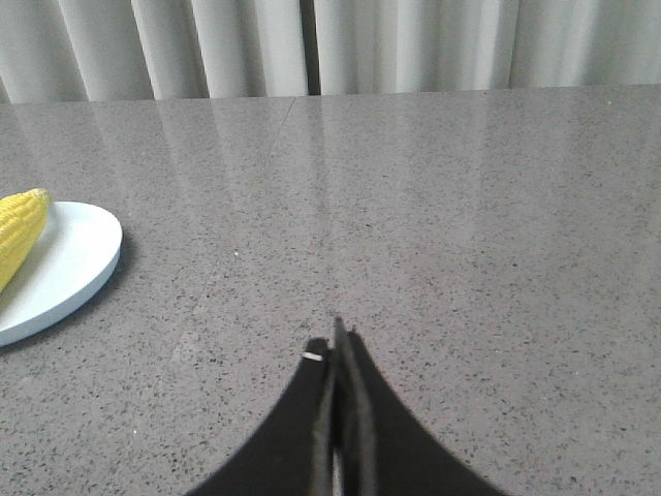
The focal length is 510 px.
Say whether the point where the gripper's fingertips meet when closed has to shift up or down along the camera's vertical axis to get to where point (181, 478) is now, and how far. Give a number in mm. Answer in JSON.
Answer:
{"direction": "down", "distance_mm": 92}

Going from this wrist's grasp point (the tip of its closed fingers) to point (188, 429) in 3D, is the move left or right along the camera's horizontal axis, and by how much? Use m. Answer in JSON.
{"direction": "left", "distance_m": 0.080}

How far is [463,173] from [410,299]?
206 millimetres

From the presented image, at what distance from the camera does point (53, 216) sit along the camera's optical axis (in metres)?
0.478

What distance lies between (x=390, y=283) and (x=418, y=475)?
1.038 ft

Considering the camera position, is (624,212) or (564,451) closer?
(564,451)

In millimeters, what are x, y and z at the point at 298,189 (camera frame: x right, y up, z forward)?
(-28, 47, 512)

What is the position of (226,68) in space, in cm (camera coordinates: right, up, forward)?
(-15.0, 25.0, 76.3)

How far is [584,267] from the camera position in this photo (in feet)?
1.245

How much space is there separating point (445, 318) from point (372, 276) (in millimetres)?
67

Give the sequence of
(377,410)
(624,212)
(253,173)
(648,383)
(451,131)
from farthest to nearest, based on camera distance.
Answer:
(451,131)
(253,173)
(624,212)
(648,383)
(377,410)

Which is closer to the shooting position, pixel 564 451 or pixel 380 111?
pixel 564 451

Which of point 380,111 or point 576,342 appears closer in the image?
point 576,342

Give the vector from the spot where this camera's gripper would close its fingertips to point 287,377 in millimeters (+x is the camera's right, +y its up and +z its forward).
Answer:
(-27, -54, 194)

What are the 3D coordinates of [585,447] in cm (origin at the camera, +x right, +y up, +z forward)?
(13.1, -10.7, 26.0)

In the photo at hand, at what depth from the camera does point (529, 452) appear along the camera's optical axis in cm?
26.0

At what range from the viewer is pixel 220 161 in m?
0.579

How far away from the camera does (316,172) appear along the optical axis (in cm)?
54.3

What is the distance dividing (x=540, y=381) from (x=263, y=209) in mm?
283

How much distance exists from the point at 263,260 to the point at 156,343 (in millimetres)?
107

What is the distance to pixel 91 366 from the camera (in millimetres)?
329

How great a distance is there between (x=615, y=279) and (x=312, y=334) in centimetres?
22.0

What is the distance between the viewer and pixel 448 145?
0.576 metres

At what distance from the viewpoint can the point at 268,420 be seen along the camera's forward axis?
0.262 ft

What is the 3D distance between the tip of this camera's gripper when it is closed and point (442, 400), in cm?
19.4

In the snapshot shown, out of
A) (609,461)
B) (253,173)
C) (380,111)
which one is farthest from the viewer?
(380,111)

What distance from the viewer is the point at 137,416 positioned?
0.294 metres
